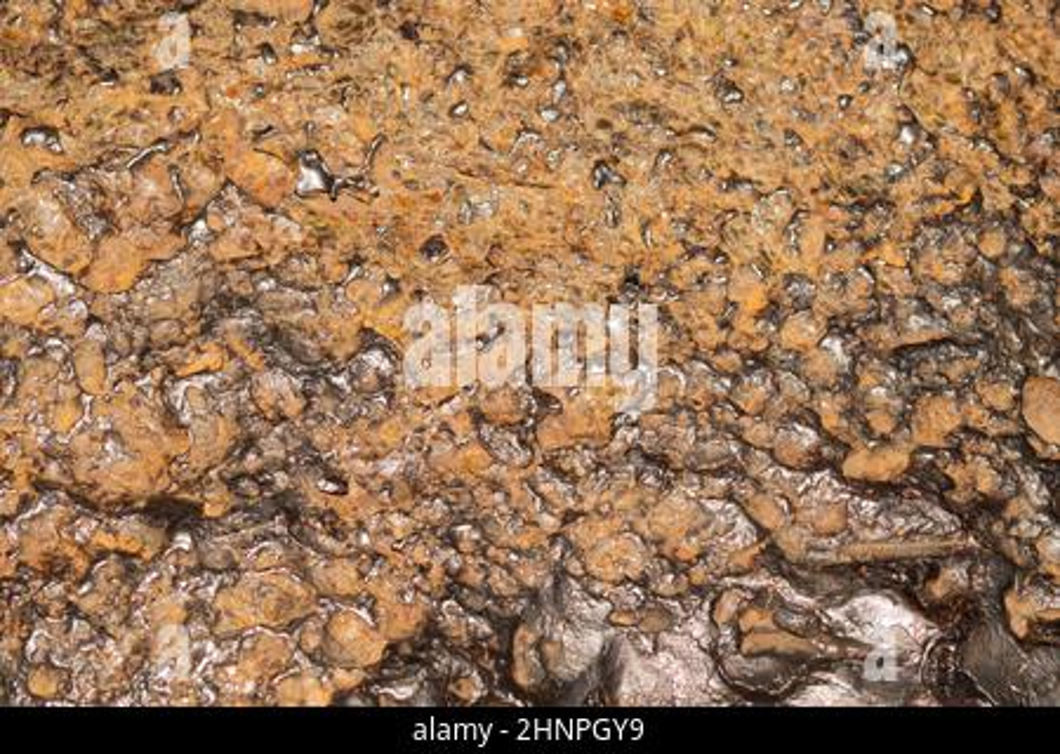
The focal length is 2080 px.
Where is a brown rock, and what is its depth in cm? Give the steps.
Pixel: (262, 602)
Edges: (215, 611), (312, 592)
Size in the image = sqrt((312 - 215)**2 + (611 - 592)**2) = 99 px
Physical size ~ 4.0 cm
Distance = focal length * physical size / size in the image = 2080 * 4.0 / 99 = 84.0 cm
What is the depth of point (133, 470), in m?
0.860
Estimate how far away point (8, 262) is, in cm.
86.8
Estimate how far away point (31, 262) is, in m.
0.868
